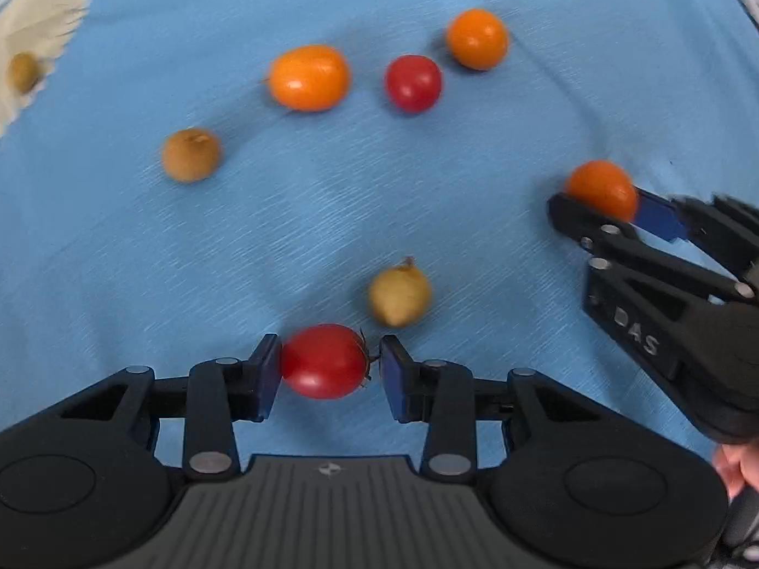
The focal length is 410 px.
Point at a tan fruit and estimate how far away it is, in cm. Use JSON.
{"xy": [400, 294], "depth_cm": 15.2}
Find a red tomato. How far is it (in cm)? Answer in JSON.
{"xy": [324, 363], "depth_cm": 13.1}
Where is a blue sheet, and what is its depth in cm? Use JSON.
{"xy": [59, 263], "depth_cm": 17.1}
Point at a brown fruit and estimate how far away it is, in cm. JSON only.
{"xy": [190, 152], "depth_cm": 16.9}
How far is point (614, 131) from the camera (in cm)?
18.9
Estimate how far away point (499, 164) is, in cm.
18.5
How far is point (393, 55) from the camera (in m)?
0.20
